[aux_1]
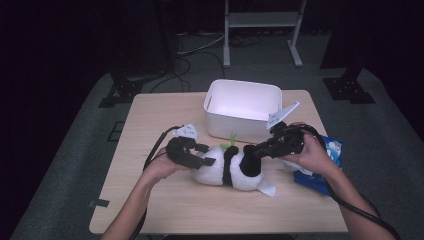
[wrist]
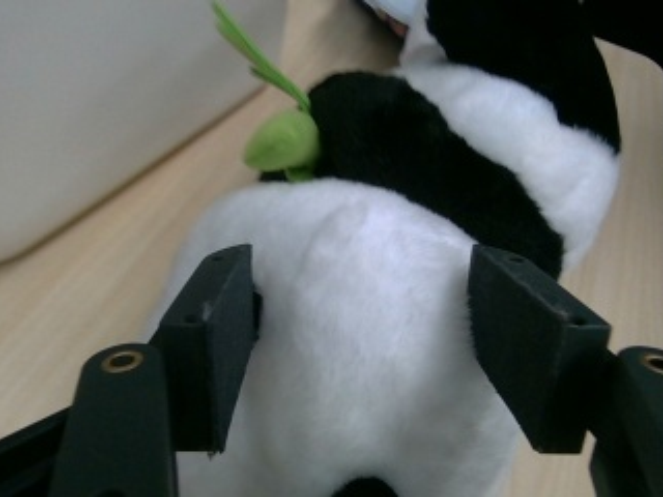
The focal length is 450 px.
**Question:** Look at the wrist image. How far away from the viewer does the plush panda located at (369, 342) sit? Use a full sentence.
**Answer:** The camera is separated from the plush panda located at (369, 342) by 9.6 centimetres.

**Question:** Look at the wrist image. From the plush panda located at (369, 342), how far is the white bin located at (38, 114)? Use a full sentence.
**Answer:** The real-world distance between the plush panda located at (369, 342) and the white bin located at (38, 114) is approximately 16.9 centimetres.

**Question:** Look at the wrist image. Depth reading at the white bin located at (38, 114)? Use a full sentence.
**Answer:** The white bin located at (38, 114) has a depth from the camera of 17.8 centimetres.

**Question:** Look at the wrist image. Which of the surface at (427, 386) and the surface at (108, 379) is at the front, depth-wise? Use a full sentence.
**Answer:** The surface at (427, 386) and the surface at (108, 379) differ in depth, and the closer of them is the surface at (108, 379).

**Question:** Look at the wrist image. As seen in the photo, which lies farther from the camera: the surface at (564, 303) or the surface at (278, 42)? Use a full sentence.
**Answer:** Of the pair the surface at (564, 303) and the surface at (278, 42), the one farther out is the surface at (278, 42).

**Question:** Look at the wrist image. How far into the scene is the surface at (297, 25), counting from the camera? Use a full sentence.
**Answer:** In camera coordinates, the surface at (297, 25) has a depth of 36.7 centimetres.

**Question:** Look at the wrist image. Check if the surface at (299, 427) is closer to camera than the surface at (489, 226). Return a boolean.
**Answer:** true

